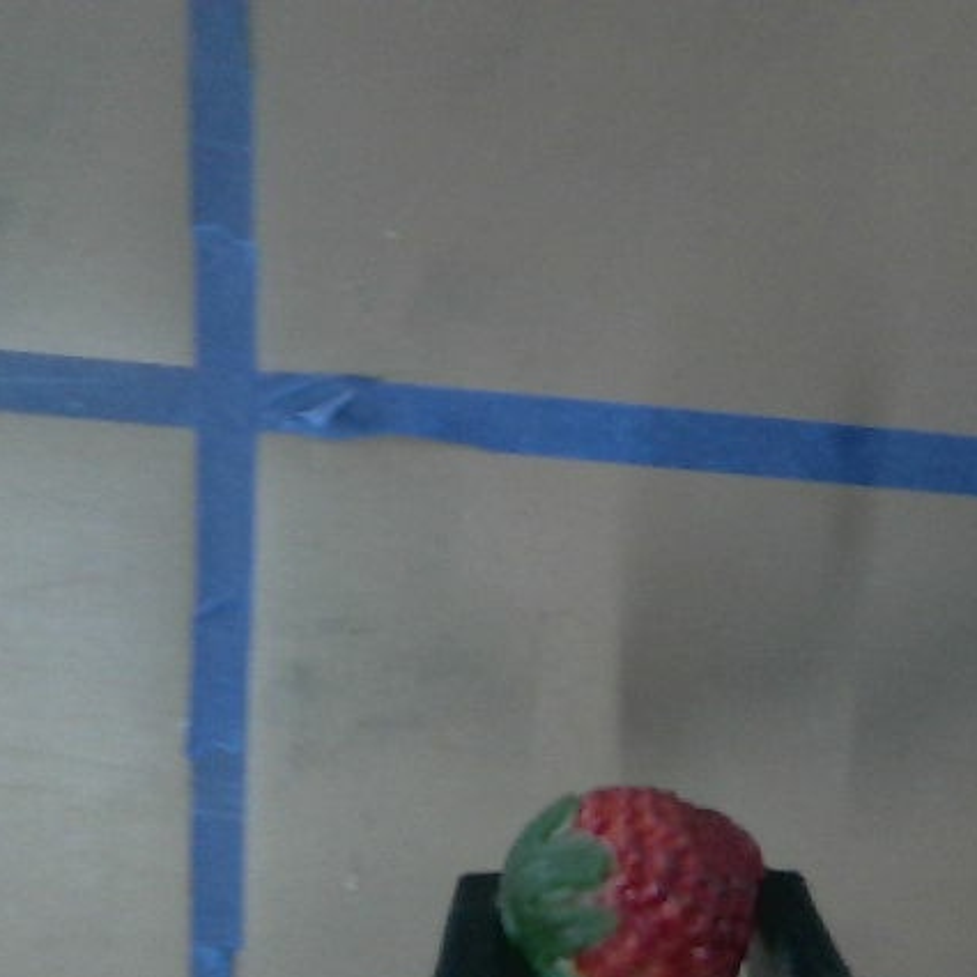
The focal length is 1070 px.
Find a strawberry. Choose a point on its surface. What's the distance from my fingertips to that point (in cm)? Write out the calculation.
Where the fingertips would meet: at (626, 940), depth ≈ 16.0 cm
Strawberry: at (626, 897), depth ≈ 13.3 cm
Ahead = object depth − fingertip depth = 13.3 − 16.0 = -2.7 cm
Right of the fingertips ≈ -0.2 cm
Down from the fingertips ≈ -1.5 cm
Distance = √(ahead² + right² + down²) = √((-2.7)² + (-0.2)² + (-1.5)²) = 3.1 cm
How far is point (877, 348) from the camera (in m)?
0.17
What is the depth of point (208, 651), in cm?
18.4
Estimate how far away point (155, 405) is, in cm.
17.4
